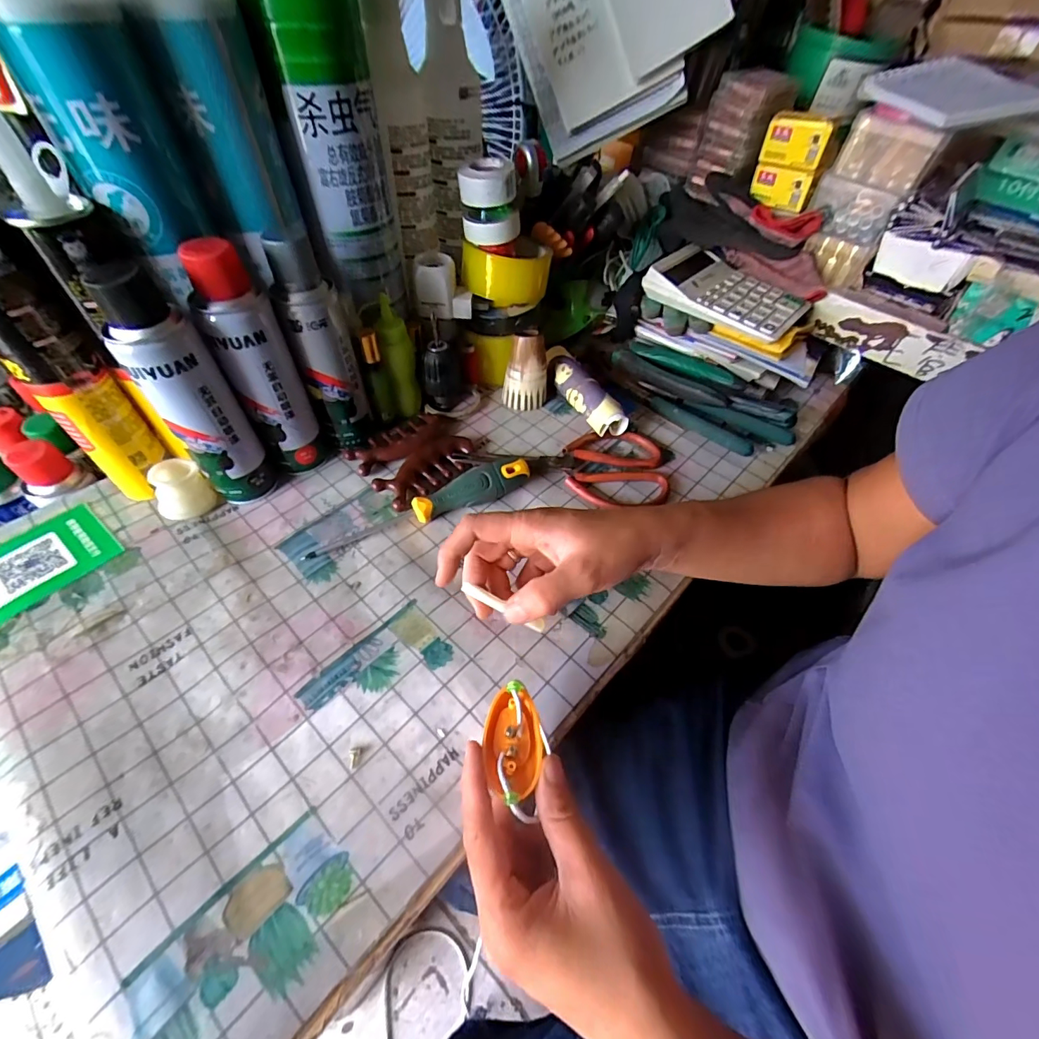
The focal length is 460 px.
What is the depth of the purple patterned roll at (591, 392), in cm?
48.8
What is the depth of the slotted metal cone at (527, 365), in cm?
49.3
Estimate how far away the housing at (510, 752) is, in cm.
25.7
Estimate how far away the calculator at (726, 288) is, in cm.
51.8
